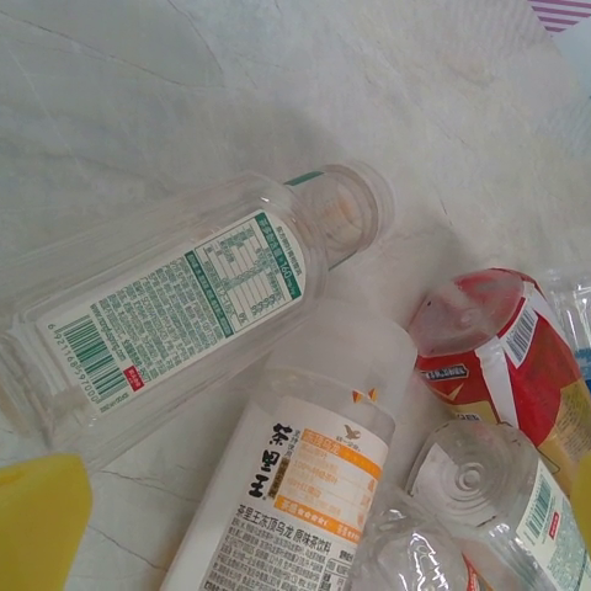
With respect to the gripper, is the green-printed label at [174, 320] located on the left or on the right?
Left

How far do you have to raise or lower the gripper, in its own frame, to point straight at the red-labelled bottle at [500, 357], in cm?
5.1 centimetres down

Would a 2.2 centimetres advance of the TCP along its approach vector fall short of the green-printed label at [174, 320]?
Yes

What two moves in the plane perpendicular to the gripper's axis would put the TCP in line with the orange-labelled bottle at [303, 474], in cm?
0.8 centimetres left, 4.7 centimetres down

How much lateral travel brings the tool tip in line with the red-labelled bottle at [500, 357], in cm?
8.0 centimetres right

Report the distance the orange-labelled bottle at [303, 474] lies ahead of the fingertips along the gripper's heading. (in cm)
Roughly 4.7 centimetres

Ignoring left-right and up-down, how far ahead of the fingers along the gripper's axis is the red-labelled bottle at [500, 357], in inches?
Roughly 4.8 inches

